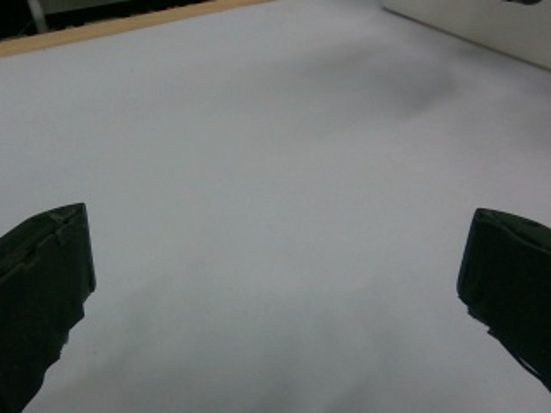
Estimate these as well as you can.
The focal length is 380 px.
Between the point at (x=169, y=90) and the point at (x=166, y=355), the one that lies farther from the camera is the point at (x=169, y=90).
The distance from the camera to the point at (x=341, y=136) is 266 mm.
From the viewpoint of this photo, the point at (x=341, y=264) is 188 mm away.
